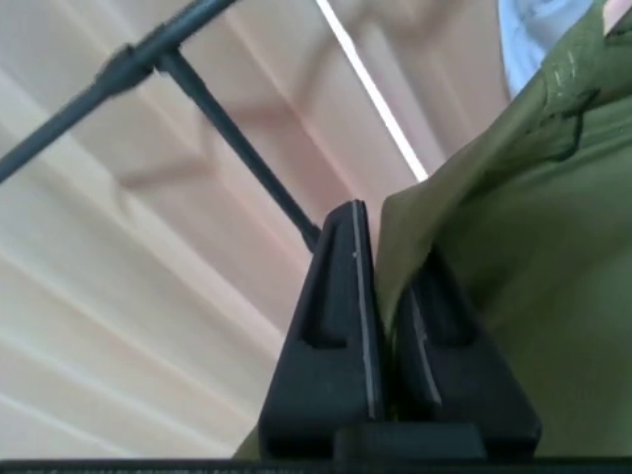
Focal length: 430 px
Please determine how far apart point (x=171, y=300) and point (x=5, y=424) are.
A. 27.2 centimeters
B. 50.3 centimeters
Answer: B. 50.3 centimeters
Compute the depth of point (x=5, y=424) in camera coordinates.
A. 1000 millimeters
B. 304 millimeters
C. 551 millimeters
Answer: A. 1000 millimeters
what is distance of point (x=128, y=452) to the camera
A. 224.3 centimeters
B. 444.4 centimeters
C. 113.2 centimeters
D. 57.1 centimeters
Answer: C. 113.2 centimeters
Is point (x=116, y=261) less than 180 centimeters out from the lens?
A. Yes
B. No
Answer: A. Yes
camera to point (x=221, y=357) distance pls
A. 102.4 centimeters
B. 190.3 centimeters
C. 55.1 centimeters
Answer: A. 102.4 centimeters
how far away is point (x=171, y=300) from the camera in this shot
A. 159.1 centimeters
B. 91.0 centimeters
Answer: B. 91.0 centimeters
